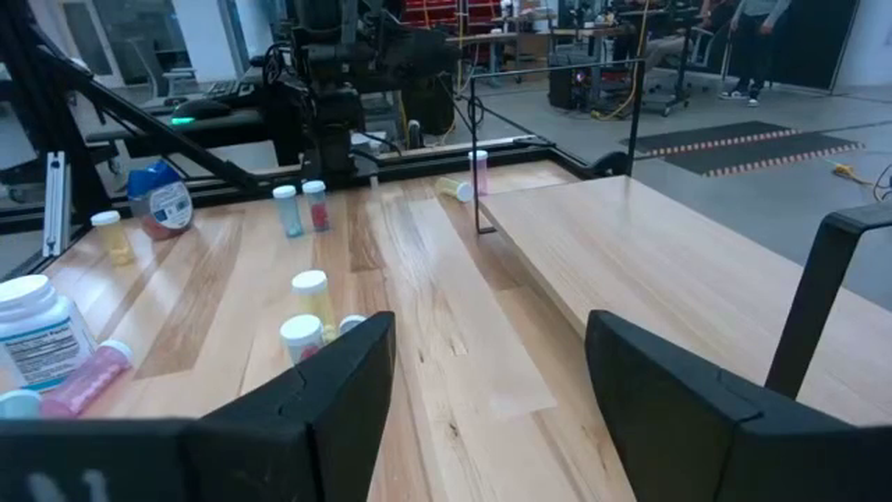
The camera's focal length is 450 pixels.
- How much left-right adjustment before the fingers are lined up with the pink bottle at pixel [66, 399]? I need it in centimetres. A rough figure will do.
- left: 29 cm
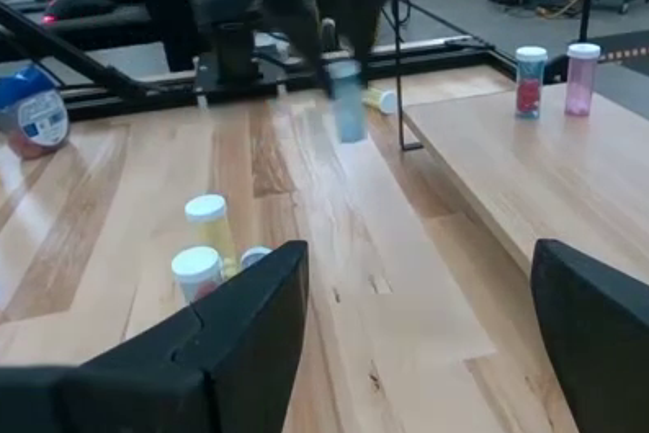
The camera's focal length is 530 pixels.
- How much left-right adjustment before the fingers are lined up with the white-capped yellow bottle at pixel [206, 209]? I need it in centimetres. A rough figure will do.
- left: 12 cm
